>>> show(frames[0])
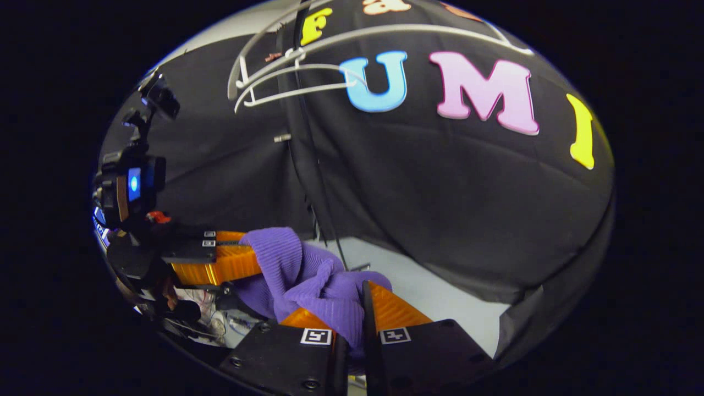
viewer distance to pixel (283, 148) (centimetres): 101
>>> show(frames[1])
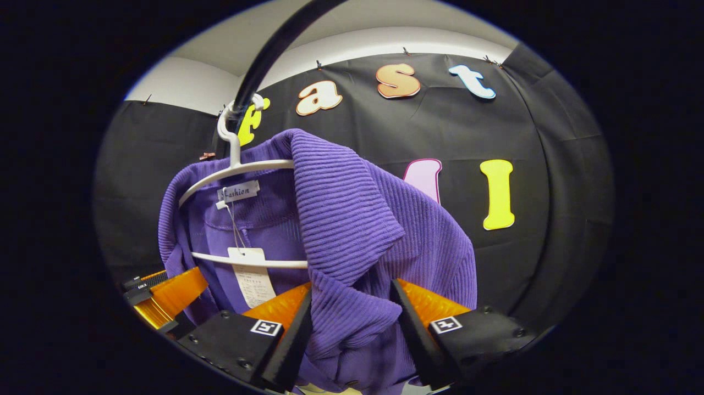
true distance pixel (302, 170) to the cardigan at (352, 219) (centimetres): 5
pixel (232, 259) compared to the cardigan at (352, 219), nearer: cardigan at (352, 219)
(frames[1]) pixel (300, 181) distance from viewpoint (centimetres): 10
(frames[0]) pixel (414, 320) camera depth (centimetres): 7
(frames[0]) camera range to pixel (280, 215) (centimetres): 122
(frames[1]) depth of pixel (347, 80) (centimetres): 65
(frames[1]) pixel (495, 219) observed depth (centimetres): 48
